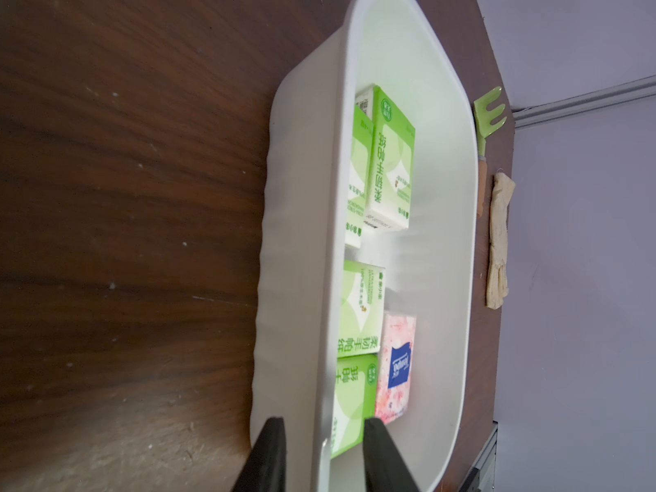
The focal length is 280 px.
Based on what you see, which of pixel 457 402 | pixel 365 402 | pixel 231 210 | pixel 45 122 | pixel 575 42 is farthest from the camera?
pixel 575 42

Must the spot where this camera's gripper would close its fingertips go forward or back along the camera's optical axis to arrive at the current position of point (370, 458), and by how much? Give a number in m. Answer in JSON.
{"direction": "back", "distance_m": 0.018}

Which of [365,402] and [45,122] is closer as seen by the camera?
[45,122]

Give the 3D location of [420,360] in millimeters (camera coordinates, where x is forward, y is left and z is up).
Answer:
(225, -77, -90)

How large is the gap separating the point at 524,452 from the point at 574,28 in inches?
31.42

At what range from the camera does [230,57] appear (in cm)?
13.7

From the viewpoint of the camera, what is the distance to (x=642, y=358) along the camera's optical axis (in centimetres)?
52.5

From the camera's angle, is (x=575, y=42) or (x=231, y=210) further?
(x=575, y=42)

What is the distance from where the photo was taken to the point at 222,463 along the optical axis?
0.13m

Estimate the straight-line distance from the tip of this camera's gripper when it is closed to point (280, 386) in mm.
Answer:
39

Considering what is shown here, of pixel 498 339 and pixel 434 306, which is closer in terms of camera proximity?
pixel 434 306

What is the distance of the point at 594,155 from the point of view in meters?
0.62

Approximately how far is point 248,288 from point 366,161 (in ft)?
0.31

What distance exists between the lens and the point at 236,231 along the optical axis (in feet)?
0.46

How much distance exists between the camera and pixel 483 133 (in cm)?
44.8

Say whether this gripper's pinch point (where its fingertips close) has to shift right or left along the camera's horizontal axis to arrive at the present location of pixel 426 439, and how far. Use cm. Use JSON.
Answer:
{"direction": "right", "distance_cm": 7.2}

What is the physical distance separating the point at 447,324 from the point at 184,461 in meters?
0.19

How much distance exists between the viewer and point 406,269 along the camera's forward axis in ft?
0.78

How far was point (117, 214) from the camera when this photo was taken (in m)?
0.10

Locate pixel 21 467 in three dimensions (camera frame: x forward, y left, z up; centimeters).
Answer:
(8.3, 9.6, -6.5)

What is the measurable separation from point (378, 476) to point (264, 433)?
0.04 m

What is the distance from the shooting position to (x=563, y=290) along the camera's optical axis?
2.016 ft

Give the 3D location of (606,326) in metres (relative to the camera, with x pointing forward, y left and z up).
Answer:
(0.563, -0.585, -0.158)

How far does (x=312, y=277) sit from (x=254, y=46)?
0.383 feet

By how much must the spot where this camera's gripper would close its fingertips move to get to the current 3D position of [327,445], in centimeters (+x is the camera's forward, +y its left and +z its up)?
(0.6, 0.1, -1.3)

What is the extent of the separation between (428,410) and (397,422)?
0.086ft

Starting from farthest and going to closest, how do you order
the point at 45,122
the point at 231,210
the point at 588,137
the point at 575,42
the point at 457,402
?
the point at 588,137
the point at 575,42
the point at 457,402
the point at 231,210
the point at 45,122
